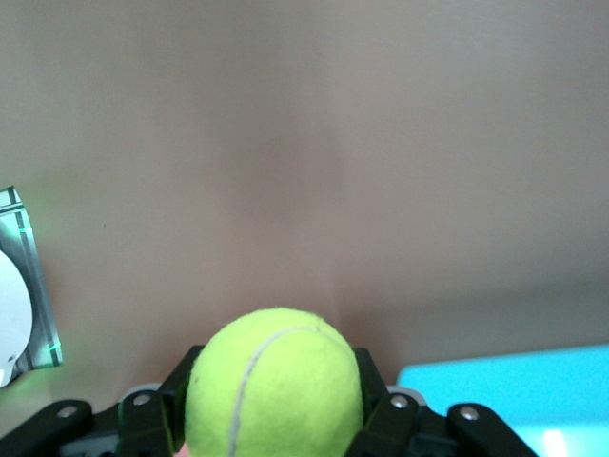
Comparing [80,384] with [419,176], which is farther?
[80,384]

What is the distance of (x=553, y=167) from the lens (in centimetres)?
24.5

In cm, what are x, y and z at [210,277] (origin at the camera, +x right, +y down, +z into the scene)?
(-8.4, 4.2, 32.2)

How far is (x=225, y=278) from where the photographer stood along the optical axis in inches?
12.54

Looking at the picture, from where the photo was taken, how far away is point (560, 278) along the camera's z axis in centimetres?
25.2

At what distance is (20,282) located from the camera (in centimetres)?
37.2

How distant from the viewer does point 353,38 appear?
0.27 meters

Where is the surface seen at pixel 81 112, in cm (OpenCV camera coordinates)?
(-20.7, -10.7, 33.4)

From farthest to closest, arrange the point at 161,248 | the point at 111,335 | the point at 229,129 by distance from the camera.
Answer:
the point at 111,335 → the point at 161,248 → the point at 229,129

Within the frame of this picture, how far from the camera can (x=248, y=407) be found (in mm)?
111

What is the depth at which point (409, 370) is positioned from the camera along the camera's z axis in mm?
286

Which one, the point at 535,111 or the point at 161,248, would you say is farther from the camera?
the point at 161,248

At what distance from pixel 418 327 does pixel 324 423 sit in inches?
7.32

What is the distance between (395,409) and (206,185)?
0.25 m

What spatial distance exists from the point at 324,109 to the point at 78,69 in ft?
0.76

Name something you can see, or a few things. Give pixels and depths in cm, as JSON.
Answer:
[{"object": "blue bin", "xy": [514, 400], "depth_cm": 22.1}, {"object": "ball", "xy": [273, 384], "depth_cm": 11.4}]

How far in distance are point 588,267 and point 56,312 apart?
0.47 m

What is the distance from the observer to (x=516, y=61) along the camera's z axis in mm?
243
